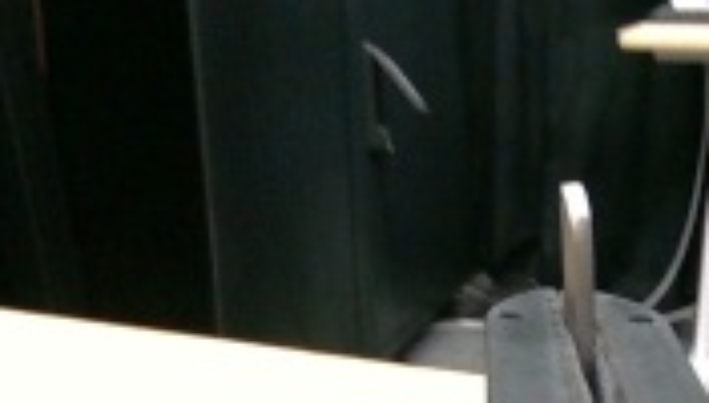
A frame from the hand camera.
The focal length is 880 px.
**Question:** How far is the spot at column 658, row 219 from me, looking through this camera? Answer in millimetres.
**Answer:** The depth is 1960 millimetres.

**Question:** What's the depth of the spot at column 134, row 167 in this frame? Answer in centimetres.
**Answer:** I'd estimate 160.2 centimetres.

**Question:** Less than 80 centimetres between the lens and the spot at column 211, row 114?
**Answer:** No.

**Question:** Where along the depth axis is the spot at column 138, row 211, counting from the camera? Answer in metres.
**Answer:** Somewhere near 1.628 metres.

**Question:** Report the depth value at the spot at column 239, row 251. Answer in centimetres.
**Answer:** Roughly 167.5 centimetres from the viewpoint.

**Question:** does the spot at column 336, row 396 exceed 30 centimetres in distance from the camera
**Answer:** Yes.

